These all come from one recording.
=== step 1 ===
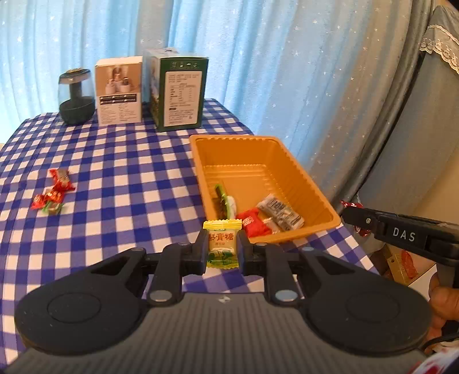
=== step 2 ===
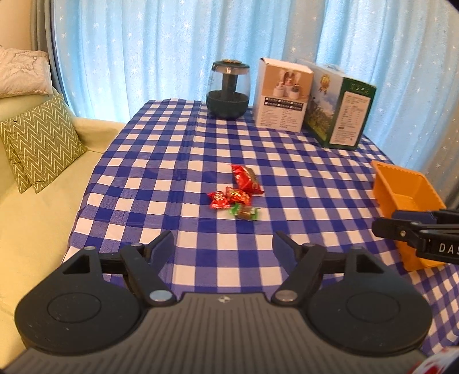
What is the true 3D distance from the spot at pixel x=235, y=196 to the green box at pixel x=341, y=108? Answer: 363 mm
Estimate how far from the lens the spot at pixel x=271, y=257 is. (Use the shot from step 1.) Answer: 88 mm
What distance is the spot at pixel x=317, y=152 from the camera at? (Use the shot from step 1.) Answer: 1203 mm
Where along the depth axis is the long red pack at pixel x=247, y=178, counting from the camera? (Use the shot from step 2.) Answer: 357 mm
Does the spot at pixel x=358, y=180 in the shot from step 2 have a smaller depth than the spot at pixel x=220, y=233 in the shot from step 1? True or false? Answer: False
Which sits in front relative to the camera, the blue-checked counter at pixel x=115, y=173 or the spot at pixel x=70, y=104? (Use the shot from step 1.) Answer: The blue-checked counter at pixel x=115, y=173
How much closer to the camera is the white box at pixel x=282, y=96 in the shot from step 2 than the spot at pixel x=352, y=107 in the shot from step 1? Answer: 445 mm
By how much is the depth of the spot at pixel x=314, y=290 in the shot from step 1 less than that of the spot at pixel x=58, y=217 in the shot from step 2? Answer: 584 mm
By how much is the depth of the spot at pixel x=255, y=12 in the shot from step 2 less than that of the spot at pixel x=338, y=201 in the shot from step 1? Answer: 684 mm
